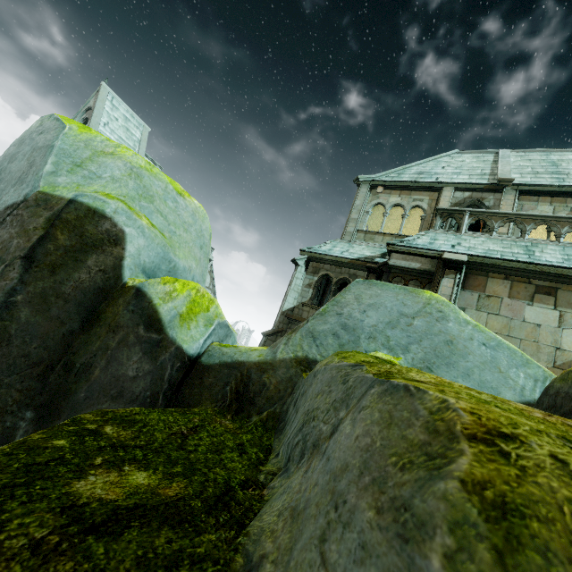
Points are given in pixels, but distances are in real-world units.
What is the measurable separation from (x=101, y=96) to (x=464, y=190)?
1249 inches

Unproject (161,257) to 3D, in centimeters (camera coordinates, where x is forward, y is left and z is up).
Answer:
(314, 137, 31)

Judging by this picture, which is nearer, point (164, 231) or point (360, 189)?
point (164, 231)

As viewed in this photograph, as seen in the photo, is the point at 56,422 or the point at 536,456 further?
the point at 56,422

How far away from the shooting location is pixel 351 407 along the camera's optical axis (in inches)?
39.6

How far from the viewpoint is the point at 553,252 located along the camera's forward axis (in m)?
9.62

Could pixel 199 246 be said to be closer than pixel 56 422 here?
No

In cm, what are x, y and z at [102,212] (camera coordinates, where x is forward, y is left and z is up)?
(261, 167, 67)

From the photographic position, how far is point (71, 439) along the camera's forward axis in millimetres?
1214

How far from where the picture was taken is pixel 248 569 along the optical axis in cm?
76

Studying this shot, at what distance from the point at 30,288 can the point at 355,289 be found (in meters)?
2.60

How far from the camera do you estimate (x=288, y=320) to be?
1472cm

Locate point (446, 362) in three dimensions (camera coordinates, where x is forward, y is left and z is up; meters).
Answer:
(2.16, -1.21, -0.58)

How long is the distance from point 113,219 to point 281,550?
2842 millimetres

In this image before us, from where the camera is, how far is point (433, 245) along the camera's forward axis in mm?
10891

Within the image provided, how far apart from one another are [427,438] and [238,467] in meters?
1.07

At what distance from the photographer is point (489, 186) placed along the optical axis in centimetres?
1389

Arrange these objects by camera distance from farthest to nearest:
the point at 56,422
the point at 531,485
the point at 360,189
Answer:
the point at 360,189
the point at 56,422
the point at 531,485

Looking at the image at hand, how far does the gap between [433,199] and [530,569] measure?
1711 centimetres

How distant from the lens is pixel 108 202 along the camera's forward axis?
8.71ft

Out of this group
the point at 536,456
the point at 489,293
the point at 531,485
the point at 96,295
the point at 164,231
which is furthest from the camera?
the point at 489,293

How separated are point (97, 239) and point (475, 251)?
1135 cm

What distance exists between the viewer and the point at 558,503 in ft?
1.45
